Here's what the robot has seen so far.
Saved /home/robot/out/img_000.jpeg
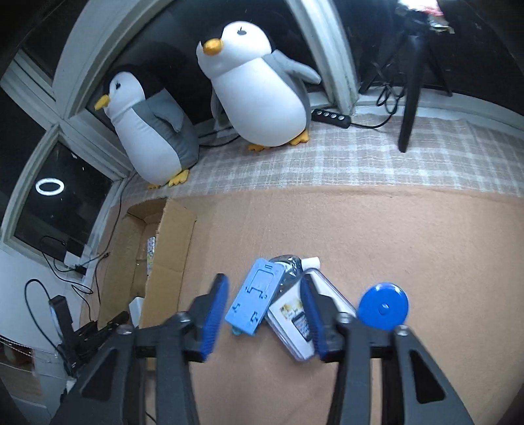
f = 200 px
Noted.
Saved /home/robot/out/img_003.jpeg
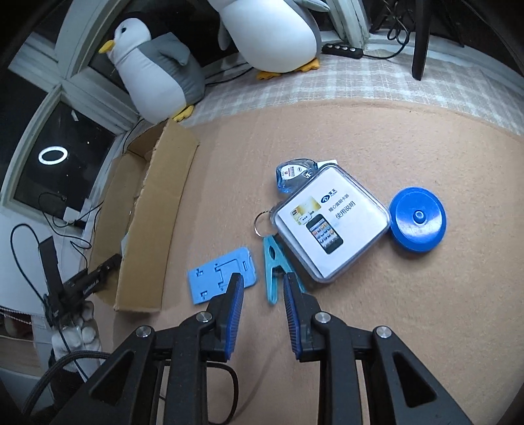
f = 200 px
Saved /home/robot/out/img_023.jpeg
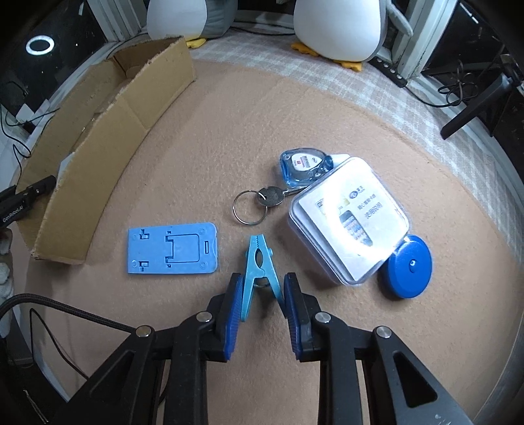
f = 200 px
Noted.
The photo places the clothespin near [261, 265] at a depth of 13cm.
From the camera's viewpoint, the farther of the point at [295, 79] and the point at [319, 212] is the point at [295, 79].
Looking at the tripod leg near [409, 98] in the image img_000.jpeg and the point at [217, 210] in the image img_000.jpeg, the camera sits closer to the tripod leg near [409, 98] in the image img_000.jpeg.
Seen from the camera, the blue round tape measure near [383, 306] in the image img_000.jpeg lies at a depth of 15cm.
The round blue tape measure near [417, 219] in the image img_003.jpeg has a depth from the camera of 11cm.
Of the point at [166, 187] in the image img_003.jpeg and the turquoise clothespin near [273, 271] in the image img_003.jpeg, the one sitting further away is the point at [166, 187] in the image img_003.jpeg.
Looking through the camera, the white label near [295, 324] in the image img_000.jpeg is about 17cm away.
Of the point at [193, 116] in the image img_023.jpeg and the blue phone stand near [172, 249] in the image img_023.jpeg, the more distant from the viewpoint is the point at [193, 116] in the image img_023.jpeg.
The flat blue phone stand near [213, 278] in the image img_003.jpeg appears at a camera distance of 19cm.
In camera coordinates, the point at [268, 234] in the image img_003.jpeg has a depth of 18cm.
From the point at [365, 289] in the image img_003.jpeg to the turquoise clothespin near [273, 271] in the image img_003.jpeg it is 7cm.
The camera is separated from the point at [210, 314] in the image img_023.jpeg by 8cm.
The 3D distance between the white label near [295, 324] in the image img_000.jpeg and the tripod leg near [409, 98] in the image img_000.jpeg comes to 28cm.
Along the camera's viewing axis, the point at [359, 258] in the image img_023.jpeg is 11cm out.
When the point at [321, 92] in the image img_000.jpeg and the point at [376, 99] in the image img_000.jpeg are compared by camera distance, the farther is the point at [321, 92] in the image img_000.jpeg.
